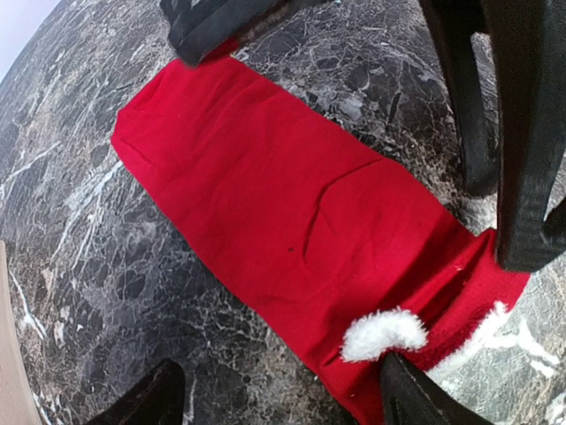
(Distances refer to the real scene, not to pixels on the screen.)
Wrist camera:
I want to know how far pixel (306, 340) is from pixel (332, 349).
About 1.0 cm.
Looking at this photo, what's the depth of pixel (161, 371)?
About 7.6 cm.
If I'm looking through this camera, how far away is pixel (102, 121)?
About 16.9 cm.
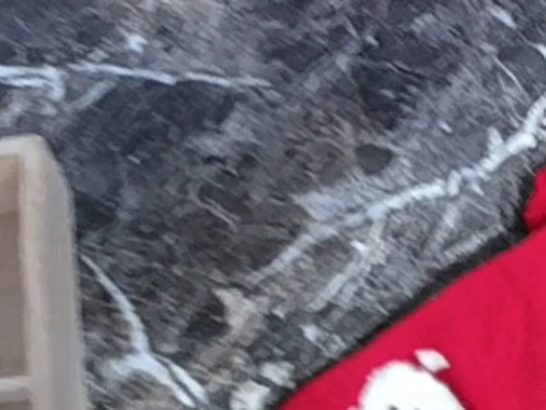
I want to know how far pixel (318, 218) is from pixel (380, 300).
About 4.1 cm.
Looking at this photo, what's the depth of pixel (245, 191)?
About 24.9 cm.
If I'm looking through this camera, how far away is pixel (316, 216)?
About 24.9 cm.
